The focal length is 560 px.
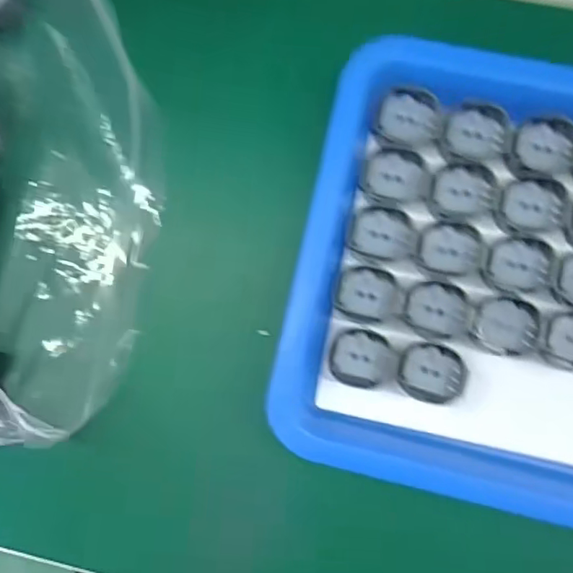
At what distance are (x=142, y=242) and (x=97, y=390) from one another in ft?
0.232

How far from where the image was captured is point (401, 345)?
0.237 meters

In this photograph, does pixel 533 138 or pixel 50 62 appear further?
pixel 50 62

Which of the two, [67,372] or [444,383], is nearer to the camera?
[444,383]

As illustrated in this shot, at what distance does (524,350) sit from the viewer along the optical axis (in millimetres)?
234

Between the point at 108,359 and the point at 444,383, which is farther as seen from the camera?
the point at 108,359

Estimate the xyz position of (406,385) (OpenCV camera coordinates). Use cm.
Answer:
(5.1, 4.2, 23.7)

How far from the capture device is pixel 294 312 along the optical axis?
0.745 ft

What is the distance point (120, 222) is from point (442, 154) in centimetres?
14.8

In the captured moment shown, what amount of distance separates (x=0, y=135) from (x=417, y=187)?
0.631ft

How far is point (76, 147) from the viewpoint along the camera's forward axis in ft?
0.854

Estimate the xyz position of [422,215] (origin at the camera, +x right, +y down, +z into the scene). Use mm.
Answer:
(58, -30, 238)

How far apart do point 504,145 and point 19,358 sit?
236mm

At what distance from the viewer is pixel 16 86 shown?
0.873 feet

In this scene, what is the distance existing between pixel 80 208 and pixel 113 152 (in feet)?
0.099

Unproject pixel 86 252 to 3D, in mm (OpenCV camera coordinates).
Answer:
(-92, -16, 260)

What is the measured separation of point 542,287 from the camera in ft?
0.767

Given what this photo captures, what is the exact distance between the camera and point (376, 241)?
0.794ft

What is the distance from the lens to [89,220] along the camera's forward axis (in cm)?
26.0

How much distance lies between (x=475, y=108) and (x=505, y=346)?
0.335ft

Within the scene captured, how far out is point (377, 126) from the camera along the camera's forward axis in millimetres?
243
